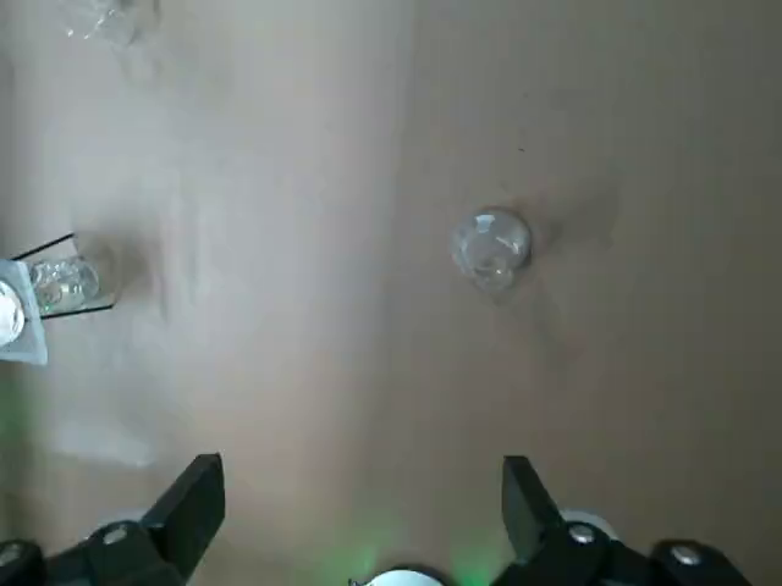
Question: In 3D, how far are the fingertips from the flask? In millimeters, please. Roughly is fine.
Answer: approx. 445 millimeters

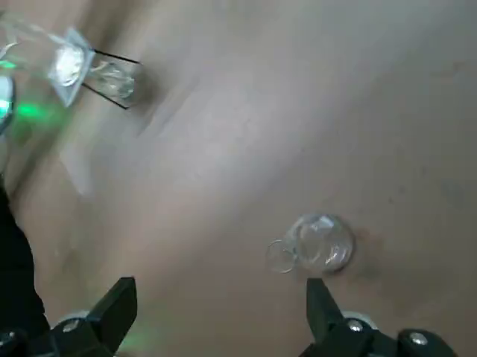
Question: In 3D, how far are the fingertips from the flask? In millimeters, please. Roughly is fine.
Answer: approx. 305 millimeters

